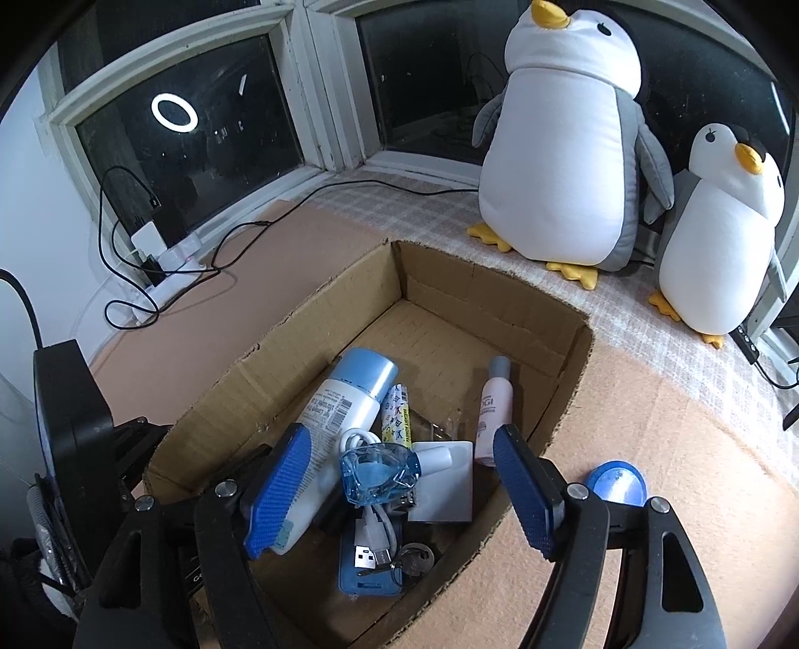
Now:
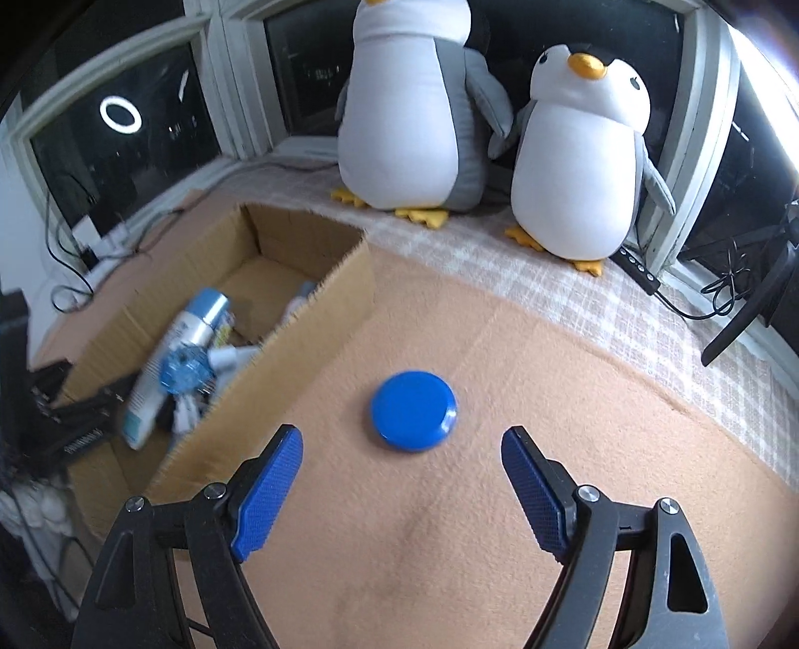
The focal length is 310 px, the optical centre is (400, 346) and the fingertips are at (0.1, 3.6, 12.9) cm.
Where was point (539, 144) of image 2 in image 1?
[700, 224]
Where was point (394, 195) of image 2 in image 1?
[554, 250]
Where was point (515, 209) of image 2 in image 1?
[662, 280]
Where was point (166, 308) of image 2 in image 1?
[295, 365]
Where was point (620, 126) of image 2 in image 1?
[763, 219]
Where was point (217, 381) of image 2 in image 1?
[420, 486]
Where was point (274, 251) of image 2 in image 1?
[429, 301]
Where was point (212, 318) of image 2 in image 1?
[378, 391]
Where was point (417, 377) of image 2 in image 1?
[616, 467]
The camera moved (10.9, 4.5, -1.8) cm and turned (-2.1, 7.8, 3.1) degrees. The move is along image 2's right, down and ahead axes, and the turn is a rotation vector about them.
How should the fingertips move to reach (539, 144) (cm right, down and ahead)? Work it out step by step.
In image 1: (700, 224)
Lens distortion: too large to triangulate
Depth by eye: about 19.5 cm
Right of the camera: about 11.4 cm
Down from the camera: about -16.7 cm
From the fingertips = (right, down, depth) - fingertips = (11.4, -16.7, 19.5) - (0.1, 3.6, 12.9) = (11.3, -20.3, 6.6) cm
Is that point where the fingertips would close? no
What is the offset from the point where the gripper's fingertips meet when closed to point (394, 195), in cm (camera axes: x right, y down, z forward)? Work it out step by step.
In image 1: (554, 250)
Lens distortion: too large to triangulate
Depth by eye: about 28.6 cm
Right of the camera: about -0.7 cm
Down from the camera: about -15.3 cm
From the fingertips = (right, down, depth) - fingertips = (-0.7, -15.3, 28.6) - (0.1, 3.6, 12.9) = (-0.8, -18.9, 15.7) cm
Is that point where the fingertips would close? no
